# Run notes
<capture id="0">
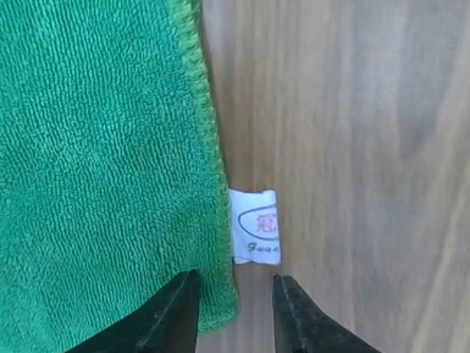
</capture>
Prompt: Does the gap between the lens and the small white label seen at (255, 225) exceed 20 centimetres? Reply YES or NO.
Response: NO

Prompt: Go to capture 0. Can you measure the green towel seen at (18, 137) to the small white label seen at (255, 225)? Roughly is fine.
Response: They're about 7 centimetres apart.

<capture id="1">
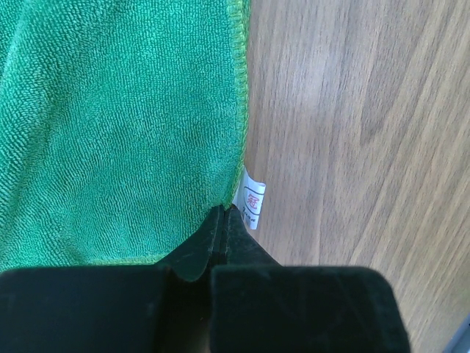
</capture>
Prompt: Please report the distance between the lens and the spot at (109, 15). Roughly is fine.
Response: Roughly 11 centimetres.

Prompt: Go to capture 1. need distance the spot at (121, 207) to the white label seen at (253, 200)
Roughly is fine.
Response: approx 7 centimetres

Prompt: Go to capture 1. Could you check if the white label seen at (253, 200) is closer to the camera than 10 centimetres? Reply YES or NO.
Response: NO

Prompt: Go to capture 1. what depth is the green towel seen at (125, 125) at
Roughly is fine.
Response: 13 centimetres from the camera.

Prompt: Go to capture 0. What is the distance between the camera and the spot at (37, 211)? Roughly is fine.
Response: That's 15 centimetres.

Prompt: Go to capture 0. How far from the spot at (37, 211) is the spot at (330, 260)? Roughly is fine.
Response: That's roughly 9 centimetres.

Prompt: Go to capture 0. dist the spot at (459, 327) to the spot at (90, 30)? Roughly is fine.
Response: ~15 centimetres

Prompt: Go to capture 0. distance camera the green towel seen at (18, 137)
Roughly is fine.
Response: 14 centimetres from the camera.

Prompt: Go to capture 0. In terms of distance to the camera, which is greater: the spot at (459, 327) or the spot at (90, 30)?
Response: It's the spot at (459, 327).

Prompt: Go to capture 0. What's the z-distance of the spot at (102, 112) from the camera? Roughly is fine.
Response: The spot at (102, 112) sits about 14 centimetres away.

